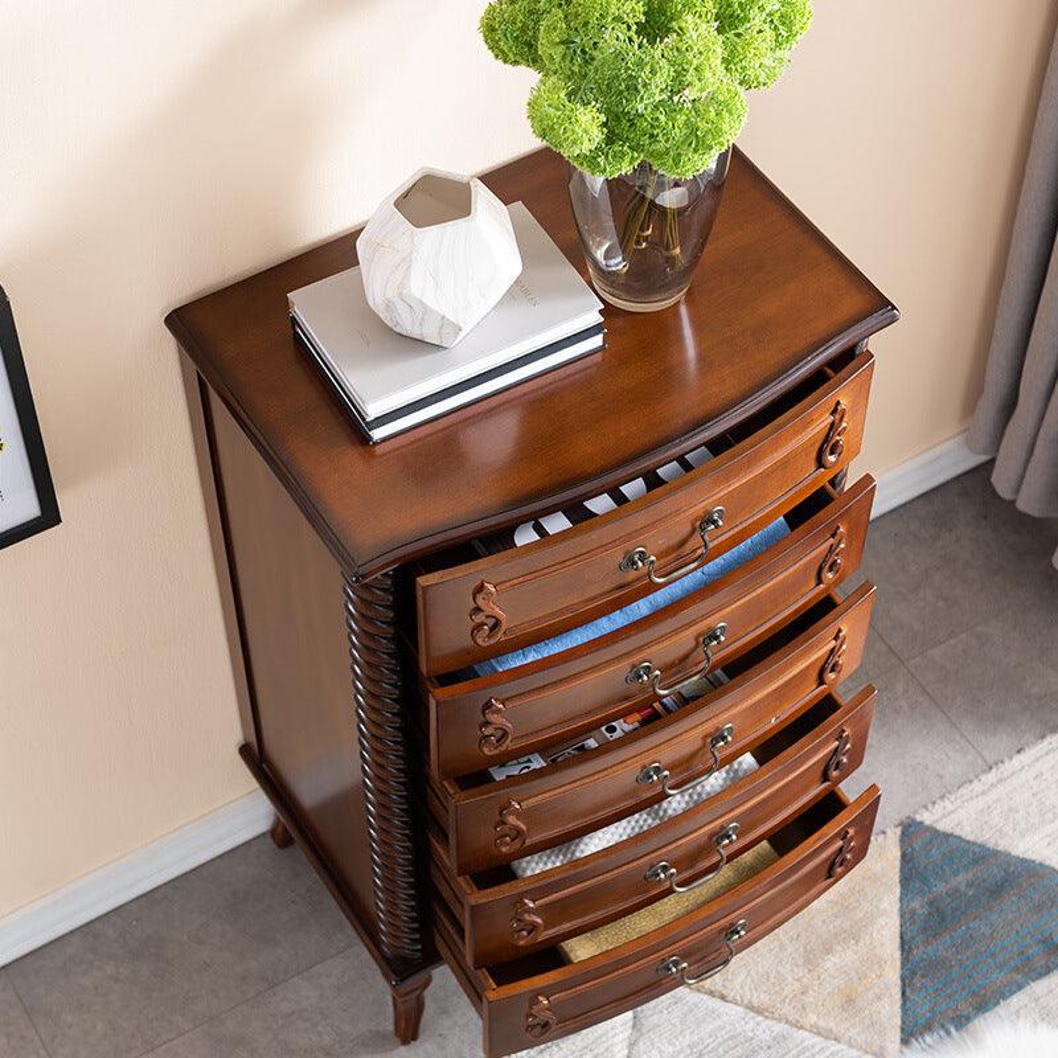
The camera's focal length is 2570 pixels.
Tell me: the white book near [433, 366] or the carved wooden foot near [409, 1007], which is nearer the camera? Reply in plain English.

The white book is nearer the lens.

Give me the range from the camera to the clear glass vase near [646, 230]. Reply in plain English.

That's 2.41 m.

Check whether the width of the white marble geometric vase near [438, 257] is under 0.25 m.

Yes.

